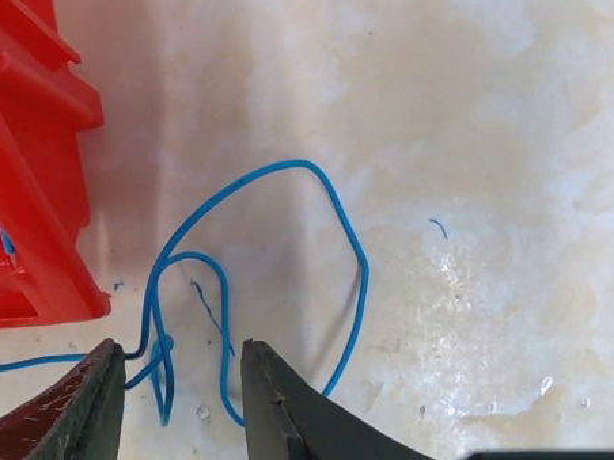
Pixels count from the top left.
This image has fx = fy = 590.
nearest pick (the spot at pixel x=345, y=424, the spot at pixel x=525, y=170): spot at pixel x=345, y=424
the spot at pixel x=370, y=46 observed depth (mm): 167
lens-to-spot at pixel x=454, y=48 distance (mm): 167
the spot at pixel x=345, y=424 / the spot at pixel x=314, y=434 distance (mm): 9
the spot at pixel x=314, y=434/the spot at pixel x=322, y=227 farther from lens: spot at pixel x=322, y=227
